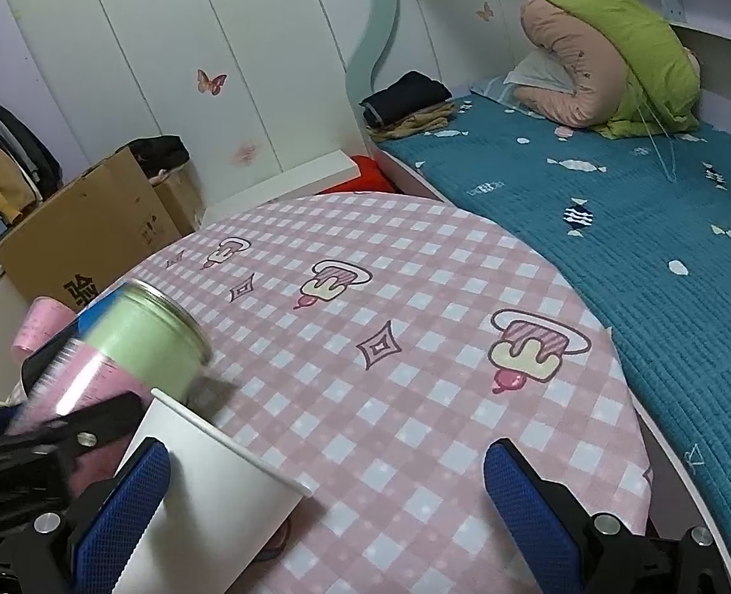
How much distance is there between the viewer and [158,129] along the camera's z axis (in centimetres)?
133.1

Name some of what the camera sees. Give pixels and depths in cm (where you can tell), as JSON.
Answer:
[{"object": "pink checked table", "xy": [421, 396], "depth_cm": 17.7}, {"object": "white paper cup", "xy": [205, 516], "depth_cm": 10.3}, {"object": "bed", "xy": [675, 249]}]

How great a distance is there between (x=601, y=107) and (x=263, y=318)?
3.983 ft

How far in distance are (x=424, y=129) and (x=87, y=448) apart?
1.42m

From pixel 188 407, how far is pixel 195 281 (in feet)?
0.52

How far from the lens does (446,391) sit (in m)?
0.17

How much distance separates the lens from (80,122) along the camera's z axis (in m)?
1.18

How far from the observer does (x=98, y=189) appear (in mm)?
780

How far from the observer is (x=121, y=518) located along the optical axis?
0.07m

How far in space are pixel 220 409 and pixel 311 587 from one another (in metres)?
0.12

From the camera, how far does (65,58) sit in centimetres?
100.8

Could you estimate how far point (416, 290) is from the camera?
0.776 ft

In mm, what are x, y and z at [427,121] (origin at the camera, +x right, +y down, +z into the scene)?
(234, -637, 1318)

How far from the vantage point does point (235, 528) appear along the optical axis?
4.21 inches

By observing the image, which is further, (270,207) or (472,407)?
(270,207)

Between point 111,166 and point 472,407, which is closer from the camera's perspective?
point 472,407

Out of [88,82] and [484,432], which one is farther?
[88,82]

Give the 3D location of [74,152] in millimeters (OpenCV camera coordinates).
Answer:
(-1157, -629, 1199)
